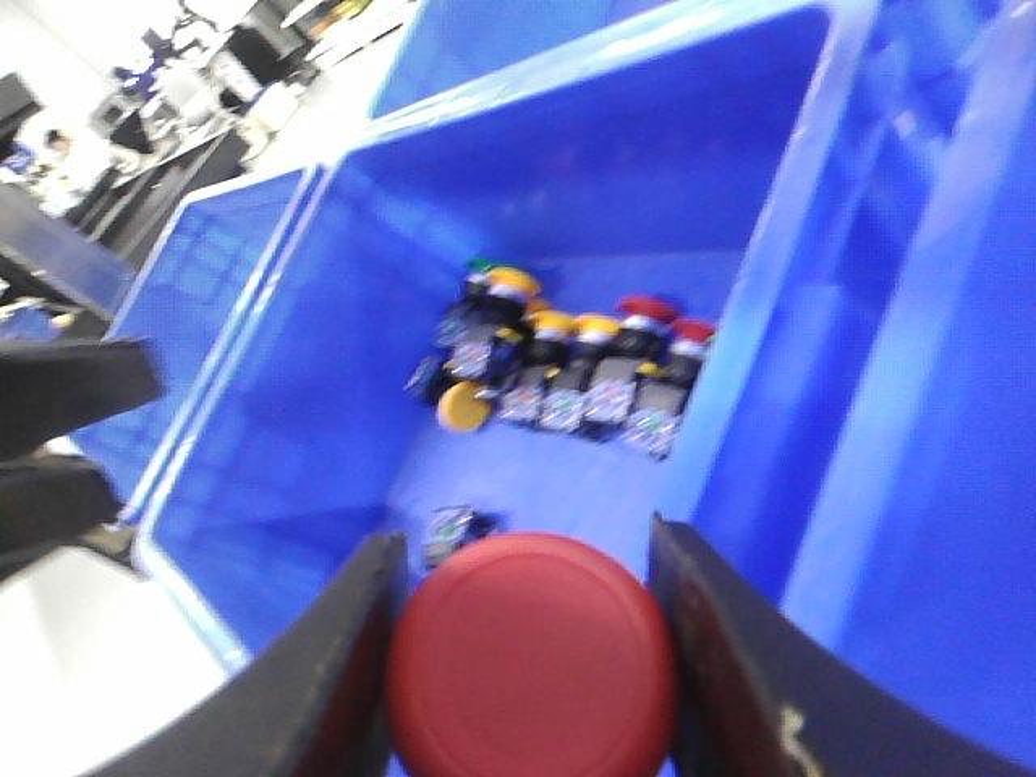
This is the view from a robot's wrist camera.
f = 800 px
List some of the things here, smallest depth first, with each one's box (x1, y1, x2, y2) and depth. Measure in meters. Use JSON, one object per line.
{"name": "blue plastic bin", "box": [783, 3, 1036, 767], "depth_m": 0.192}
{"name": "blue plastic bin", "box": [139, 2, 874, 660], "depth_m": 0.405}
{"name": "small vial with red cap", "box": [620, 319, 715, 460], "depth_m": 0.434}
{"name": "small vial with red cap", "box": [584, 295, 678, 437], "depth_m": 0.469}
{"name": "small vial with yellow cap", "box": [537, 314, 620, 434], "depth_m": 0.495}
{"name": "small vial with yellow cap", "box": [447, 267, 539, 384], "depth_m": 0.530}
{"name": "small vial with yellow cap", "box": [499, 309, 575, 426], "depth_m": 0.531}
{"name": "blue plastic bin", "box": [74, 168, 321, 523], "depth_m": 0.981}

